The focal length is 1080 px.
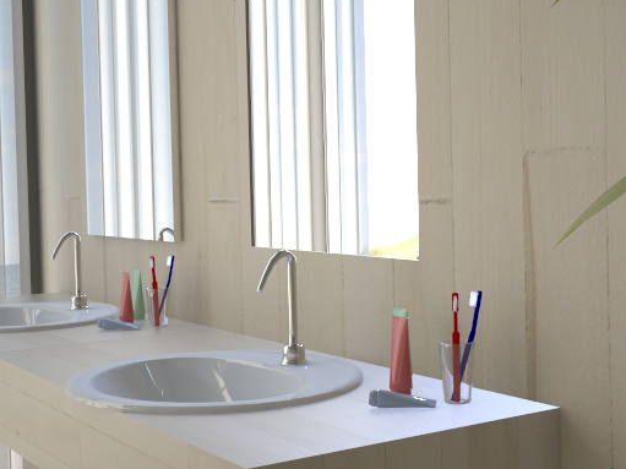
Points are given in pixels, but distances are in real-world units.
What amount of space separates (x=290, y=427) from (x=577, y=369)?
434mm

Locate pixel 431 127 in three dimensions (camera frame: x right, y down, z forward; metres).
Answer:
(0.21, -0.19, 1.89)

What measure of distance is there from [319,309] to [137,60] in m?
1.07

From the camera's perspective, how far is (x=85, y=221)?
11.4ft

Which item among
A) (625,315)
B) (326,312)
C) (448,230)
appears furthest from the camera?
(326,312)

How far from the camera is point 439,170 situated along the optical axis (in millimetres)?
1877

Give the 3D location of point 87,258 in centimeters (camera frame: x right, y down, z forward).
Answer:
(-69, 7, 346)

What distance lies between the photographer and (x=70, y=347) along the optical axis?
2.46m

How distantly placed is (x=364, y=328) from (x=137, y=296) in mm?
964

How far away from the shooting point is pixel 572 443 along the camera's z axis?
162 cm

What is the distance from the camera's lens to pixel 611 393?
1.54 metres

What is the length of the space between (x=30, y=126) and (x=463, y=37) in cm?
237

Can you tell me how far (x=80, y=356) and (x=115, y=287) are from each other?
0.95 metres

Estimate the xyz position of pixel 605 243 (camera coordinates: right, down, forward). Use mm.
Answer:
(424, 13, 1539)

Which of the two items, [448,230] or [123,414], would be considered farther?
[448,230]

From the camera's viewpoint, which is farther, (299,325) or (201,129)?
(201,129)

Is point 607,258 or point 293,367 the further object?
point 293,367

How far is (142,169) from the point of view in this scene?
2.98 meters

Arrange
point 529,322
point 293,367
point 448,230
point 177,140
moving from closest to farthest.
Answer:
point 529,322 → point 448,230 → point 293,367 → point 177,140

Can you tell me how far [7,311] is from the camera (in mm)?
3229

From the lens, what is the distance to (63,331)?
274 centimetres

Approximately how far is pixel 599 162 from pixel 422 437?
0.47 m

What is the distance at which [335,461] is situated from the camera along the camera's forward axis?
1.44m
